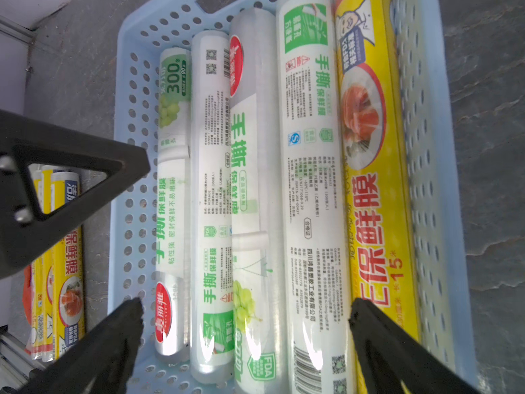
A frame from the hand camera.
Would the gripper have to move left or right to meet the light blue basket near <163, 25>? left
What up/down adjustment of the end effector, in its own frame, centers it on the light blue basket near <163, 25>? I need it in centimeters. Digits only. Use signs: + is up. 12.2
The light blue basket near <163, 25>: how far in front of the fingers, along the direction the hand points? I need it in centimeters. Digits only. 20.8
